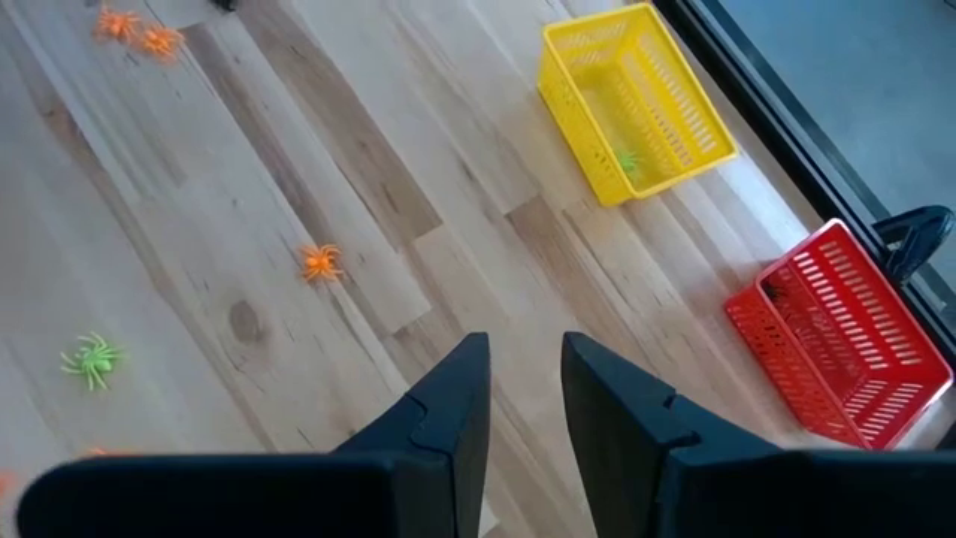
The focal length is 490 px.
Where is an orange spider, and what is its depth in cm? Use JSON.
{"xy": [320, 256], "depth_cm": 33.8}
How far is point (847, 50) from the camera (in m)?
1.931
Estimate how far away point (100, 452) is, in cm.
27.7
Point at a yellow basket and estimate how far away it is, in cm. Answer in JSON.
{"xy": [643, 126], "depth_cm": 43.8}
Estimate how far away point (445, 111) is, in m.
0.395
